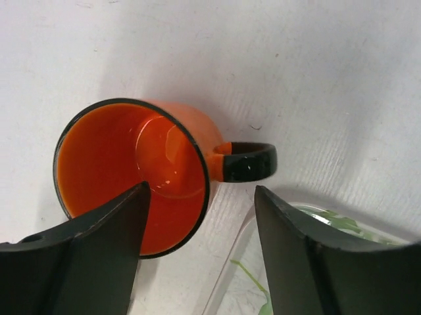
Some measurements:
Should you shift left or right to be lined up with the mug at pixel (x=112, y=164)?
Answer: Left
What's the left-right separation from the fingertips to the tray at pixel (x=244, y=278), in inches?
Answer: Right by 1.4 in
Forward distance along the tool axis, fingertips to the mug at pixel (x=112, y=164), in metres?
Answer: About 0.029 m
